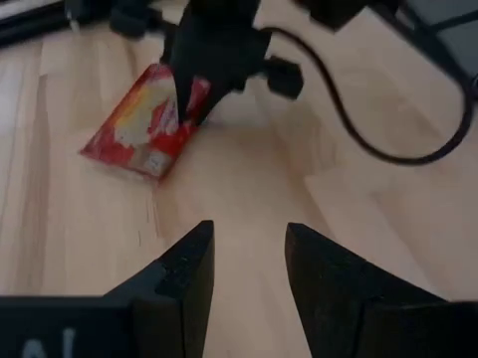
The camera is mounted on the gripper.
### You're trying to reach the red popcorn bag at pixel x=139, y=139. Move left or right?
That's left.

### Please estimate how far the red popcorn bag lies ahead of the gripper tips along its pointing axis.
Looks like 0.231 m.

